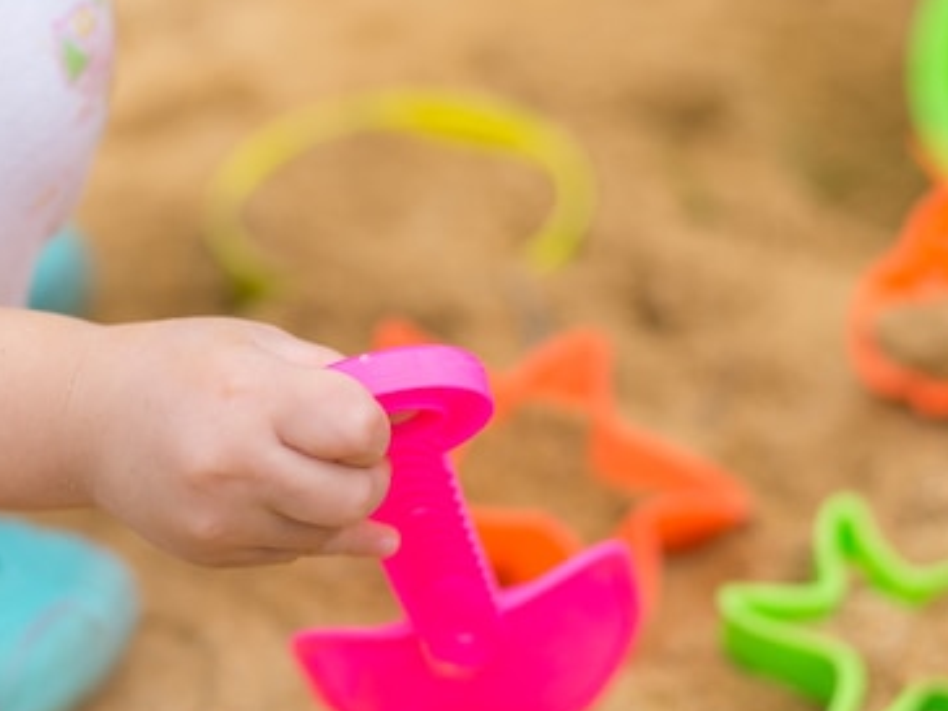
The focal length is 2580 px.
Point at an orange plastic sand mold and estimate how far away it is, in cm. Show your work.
Position in the image: (610, 462)
Edges: (386, 321), (694, 545)
Size in pixels = sqrt((694 - 386)^2 + (545 - 321)^2) = 381 px
Physical size: about 10.0 cm
Depth = focal length * physical size / size in pixels = 2580 * 10.0 / 381 = 67.7 cm
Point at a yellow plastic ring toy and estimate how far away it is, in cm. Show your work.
Position in the image: (412, 121)
Edges: (209, 188), (584, 152)
Size in pixels = sqrt((584 - 209)^2 + (188 - 152)^2) = 377 px
Physical size: about 12.0 cm
Depth = focal length * physical size / size in pixels = 2580 * 12.0 / 377 = 82.1 cm
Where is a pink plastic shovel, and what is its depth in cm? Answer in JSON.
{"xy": [454, 597], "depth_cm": 54.6}
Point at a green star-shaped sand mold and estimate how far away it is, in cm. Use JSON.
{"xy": [842, 668], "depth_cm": 60.5}
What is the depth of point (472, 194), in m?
0.81
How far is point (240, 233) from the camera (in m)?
0.79
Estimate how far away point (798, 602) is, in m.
0.62
